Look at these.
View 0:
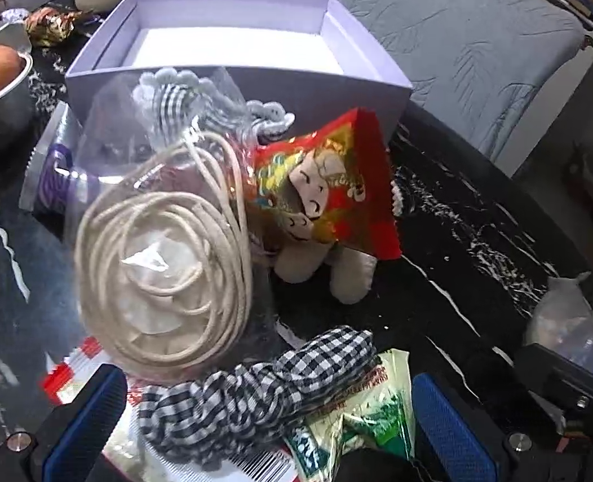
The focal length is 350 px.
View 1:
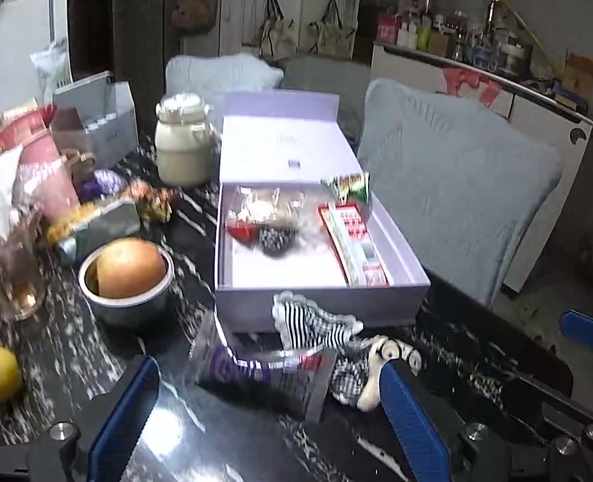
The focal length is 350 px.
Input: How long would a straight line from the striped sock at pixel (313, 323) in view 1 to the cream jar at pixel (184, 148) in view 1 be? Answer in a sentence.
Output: From the striped sock at pixel (313, 323) in view 1 to the cream jar at pixel (184, 148) in view 1 it is 0.372 m.
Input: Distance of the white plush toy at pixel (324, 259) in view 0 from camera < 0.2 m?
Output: Yes
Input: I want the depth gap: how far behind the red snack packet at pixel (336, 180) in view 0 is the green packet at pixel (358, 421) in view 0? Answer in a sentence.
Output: From the camera, the green packet at pixel (358, 421) in view 0 is more distant than the red snack packet at pixel (336, 180) in view 0 by 0.021 m.
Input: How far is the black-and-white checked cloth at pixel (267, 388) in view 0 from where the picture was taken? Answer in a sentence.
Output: The distance between the lens and the black-and-white checked cloth at pixel (267, 388) in view 0 is 0.102 m.
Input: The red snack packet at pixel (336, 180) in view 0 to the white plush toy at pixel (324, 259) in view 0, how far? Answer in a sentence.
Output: Taking depth into account, the red snack packet at pixel (336, 180) in view 0 and the white plush toy at pixel (324, 259) in view 0 are 0.063 m apart.
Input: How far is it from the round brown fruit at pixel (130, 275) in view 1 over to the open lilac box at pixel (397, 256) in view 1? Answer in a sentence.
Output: Between the round brown fruit at pixel (130, 275) in view 1 and the open lilac box at pixel (397, 256) in view 1, the distance is 0.305 m.
